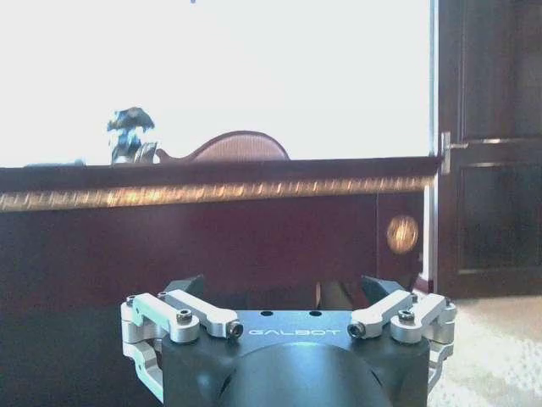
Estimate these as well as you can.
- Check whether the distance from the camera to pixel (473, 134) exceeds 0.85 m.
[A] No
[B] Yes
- [B]
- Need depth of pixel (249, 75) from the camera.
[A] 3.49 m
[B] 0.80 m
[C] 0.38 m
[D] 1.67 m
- [D]
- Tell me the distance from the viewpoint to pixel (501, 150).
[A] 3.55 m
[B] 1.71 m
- [B]
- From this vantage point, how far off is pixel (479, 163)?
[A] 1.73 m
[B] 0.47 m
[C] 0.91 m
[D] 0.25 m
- [A]
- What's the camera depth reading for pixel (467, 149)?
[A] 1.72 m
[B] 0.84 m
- [A]
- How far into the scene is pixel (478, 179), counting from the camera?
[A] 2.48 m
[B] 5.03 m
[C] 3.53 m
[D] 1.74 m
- [D]
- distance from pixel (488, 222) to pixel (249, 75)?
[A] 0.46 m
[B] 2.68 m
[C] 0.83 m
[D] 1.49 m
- [D]
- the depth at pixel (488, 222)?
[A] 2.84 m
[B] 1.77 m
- [B]
